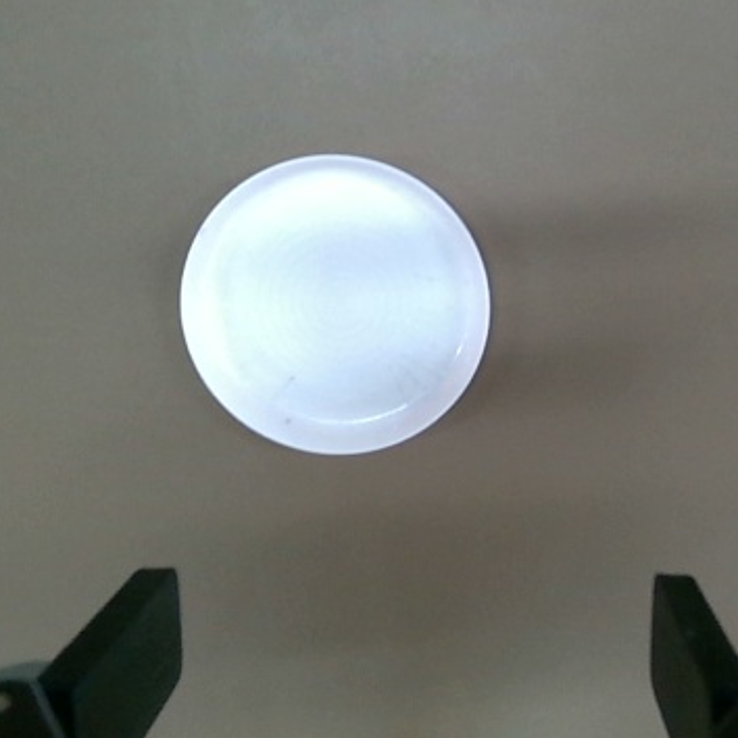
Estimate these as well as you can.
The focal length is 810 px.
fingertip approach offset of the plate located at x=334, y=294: 34.3 cm.
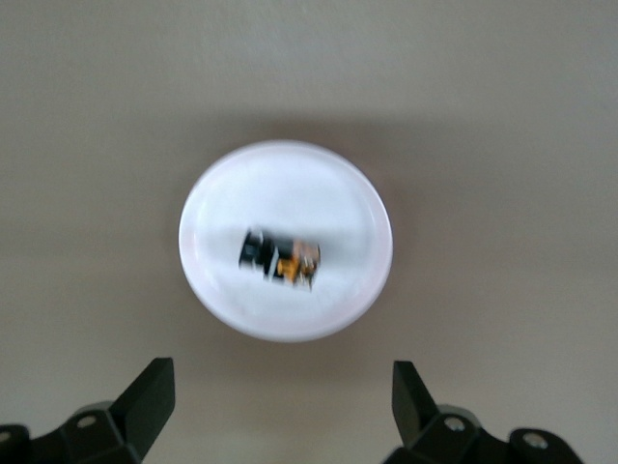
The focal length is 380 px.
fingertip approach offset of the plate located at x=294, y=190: 17.1 cm.
